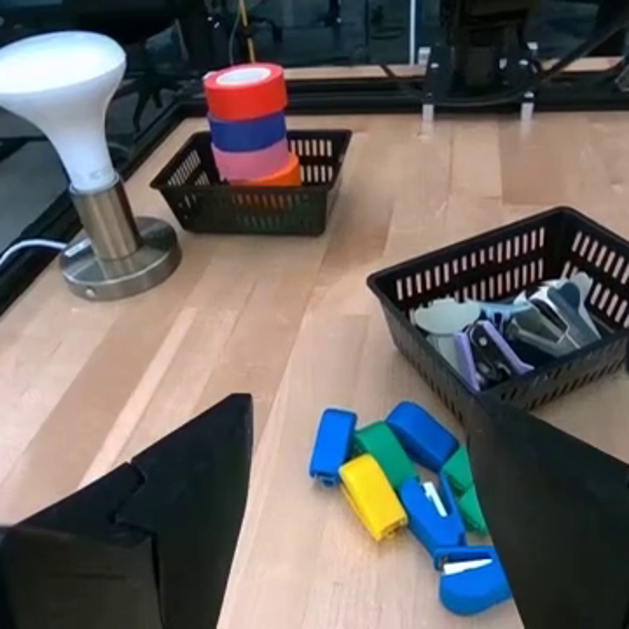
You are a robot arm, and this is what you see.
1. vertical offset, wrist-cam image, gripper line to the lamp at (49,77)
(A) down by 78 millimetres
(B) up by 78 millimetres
B
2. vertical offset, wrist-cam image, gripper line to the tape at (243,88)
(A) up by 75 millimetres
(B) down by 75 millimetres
A
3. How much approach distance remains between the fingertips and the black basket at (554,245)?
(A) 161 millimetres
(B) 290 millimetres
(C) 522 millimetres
B
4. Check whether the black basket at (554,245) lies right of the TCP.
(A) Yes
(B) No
A
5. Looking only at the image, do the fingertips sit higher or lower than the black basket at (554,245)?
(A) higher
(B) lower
B
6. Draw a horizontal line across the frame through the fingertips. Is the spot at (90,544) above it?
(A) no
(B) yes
A
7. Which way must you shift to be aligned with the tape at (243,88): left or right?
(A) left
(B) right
A
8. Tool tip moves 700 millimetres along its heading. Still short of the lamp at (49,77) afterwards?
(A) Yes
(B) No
B
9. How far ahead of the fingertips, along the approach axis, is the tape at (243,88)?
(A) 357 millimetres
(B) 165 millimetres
A
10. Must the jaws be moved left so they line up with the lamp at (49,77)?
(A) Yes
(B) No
A
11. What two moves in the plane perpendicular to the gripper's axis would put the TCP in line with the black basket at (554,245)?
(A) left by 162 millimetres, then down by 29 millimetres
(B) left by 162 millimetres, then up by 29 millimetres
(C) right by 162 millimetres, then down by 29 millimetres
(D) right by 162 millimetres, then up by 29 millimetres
C
